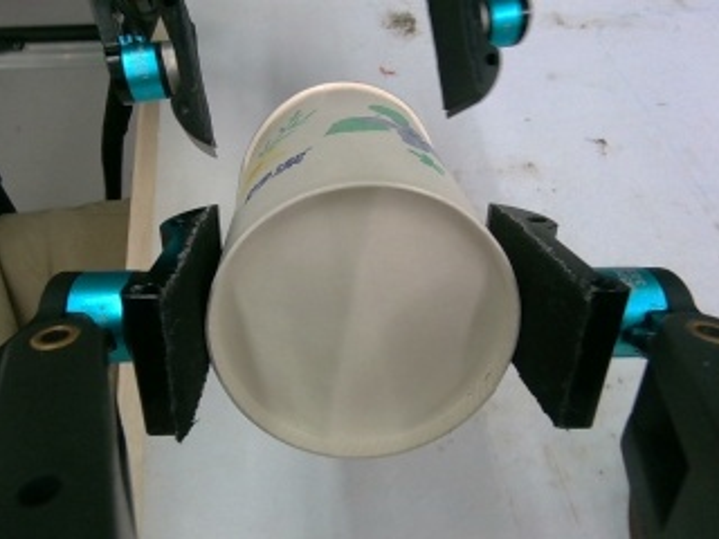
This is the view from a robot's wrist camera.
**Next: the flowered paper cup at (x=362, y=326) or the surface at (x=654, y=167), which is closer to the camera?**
The flowered paper cup at (x=362, y=326), I think.

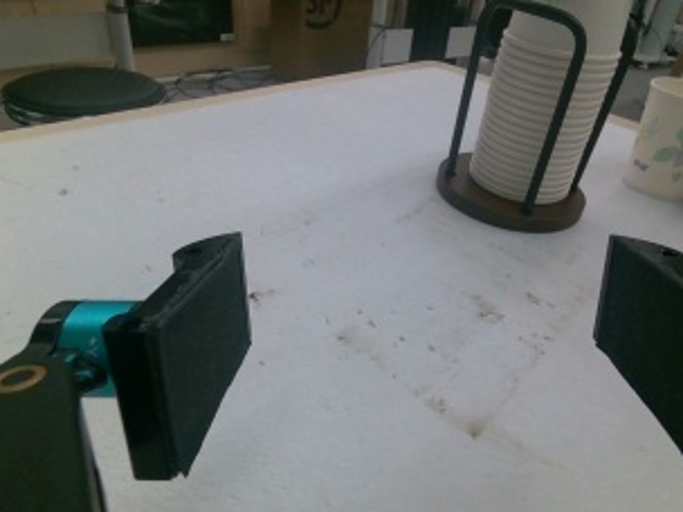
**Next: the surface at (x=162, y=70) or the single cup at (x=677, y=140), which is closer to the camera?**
The single cup at (x=677, y=140), I think.

